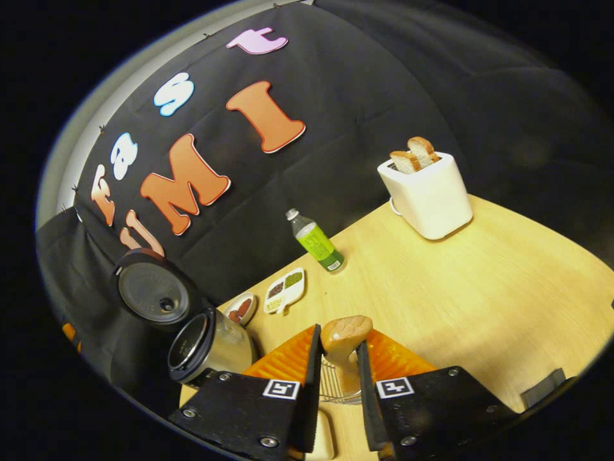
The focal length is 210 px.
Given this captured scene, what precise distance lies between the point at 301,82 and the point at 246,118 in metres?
0.240

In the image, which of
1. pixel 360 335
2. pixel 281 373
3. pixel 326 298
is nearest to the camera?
pixel 281 373

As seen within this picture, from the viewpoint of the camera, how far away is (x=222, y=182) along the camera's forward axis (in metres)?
0.694

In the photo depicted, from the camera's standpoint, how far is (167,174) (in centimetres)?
66.5

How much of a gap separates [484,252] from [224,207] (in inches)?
31.49

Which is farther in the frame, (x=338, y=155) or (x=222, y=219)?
(x=222, y=219)

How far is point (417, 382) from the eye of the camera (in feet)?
0.180

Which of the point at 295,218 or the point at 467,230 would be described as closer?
the point at 467,230

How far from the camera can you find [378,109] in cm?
57.5

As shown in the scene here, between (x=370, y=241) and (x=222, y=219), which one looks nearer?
(x=370, y=241)

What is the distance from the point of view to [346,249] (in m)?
0.606

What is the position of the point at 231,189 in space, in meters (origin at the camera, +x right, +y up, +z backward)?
(-0.284, 0.169, -0.708)

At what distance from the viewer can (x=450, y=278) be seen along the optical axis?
273 millimetres

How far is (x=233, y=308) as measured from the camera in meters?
0.745

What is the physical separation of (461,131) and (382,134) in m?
0.313

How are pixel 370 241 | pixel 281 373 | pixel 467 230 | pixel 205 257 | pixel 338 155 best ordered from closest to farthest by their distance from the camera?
pixel 281 373, pixel 467 230, pixel 370 241, pixel 338 155, pixel 205 257

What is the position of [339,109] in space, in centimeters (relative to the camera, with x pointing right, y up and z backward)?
(9.6, 47.4, -58.6)

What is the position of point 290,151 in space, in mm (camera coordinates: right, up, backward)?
(-63, 306, -655)

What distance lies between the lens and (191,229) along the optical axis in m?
0.771

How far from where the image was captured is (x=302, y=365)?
0.090 meters

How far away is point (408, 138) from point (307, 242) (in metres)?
0.566

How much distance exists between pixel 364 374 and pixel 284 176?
0.691 m

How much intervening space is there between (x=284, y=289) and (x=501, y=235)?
589mm
